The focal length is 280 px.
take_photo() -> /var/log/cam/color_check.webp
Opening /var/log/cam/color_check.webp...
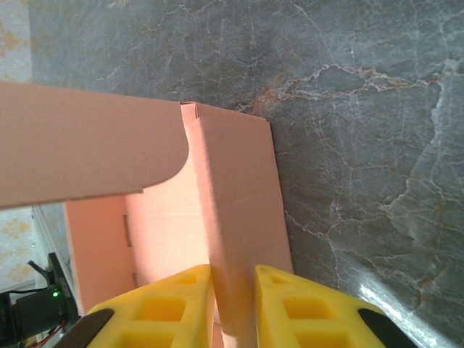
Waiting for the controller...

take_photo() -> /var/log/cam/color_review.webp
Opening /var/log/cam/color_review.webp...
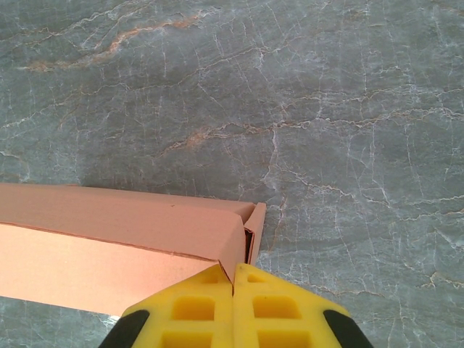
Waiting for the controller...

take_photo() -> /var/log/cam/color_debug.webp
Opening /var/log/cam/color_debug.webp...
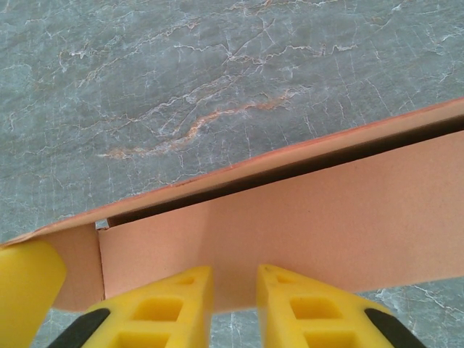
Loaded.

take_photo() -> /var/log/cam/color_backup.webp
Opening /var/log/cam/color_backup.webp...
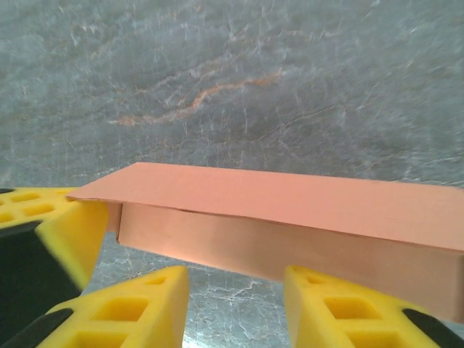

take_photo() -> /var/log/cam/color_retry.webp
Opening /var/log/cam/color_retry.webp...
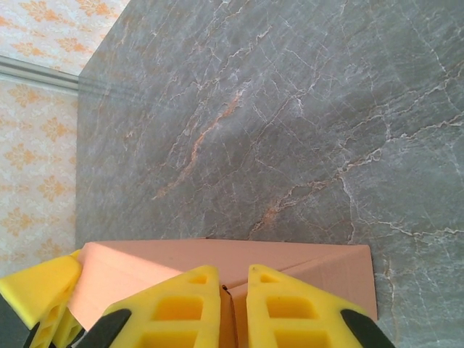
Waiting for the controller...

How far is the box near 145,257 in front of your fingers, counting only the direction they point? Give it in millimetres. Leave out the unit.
37

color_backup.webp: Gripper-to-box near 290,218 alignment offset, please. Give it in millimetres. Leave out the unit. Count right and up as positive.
[18, 17]

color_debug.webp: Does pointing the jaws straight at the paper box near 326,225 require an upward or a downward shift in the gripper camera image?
up

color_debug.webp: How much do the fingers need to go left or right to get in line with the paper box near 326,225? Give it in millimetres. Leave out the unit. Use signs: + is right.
27

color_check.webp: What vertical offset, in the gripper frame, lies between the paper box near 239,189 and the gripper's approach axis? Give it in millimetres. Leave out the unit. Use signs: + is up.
25

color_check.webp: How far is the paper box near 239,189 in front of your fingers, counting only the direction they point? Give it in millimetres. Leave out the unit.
16

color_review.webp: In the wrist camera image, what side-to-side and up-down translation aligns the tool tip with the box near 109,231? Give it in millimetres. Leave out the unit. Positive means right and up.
[-47, 7]

